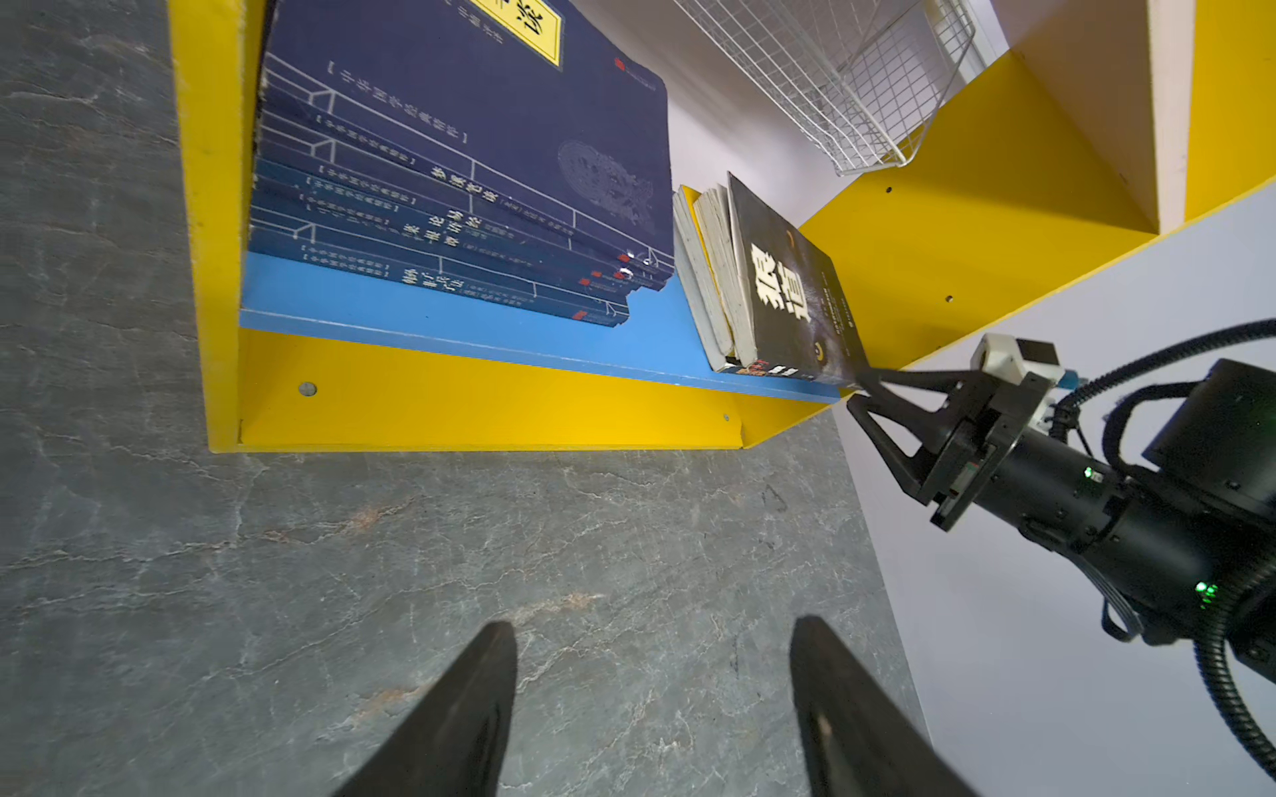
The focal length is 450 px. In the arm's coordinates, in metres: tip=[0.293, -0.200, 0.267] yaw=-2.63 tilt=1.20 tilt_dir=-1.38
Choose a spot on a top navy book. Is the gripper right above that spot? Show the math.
Top navy book: at (502, 81)
Going straight down, the gripper lands at: (360, 710)
Error right in the picture ≈ -0.059 m, ignoring height (the point only appears right of the landing spot because of the viewpoint)
Error up in the picture ≈ 0.217 m
Picture right, in the arm's axes = (cos(yaw), sin(yaw)) = (cos(-2.63), sin(-2.63)) = (-0.872, -0.490)
Picture up, in the arm's axes = (-sin(yaw), cos(yaw)) = (0.490, -0.872)
Move = error right × picture right + error up × picture up = -0.059 × (-0.872, -0.490) + 0.217 × (0.490, -0.872) = (0.158, -0.160) m
Goal = tip + move = (0.293, -0.200) + (0.158, -0.160) = (0.451, -0.360) m
Distance to move = √(0.158² + (-0.160)²) = 0.225 m
Lined up (within 0.02 m)? 0.225 ≥ 0.02, so no
